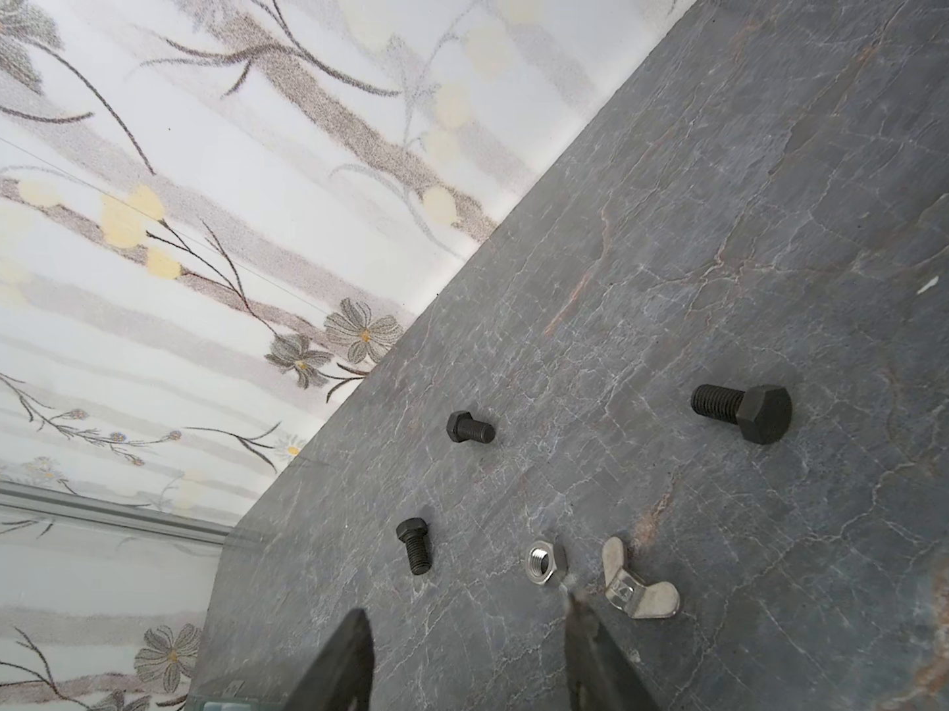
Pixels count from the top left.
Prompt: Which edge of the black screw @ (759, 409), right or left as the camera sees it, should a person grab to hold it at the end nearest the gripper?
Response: left

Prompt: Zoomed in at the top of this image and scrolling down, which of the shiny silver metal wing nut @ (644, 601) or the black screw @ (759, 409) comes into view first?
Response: the black screw

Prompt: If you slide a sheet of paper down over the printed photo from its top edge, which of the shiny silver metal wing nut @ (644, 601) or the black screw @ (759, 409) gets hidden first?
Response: the black screw

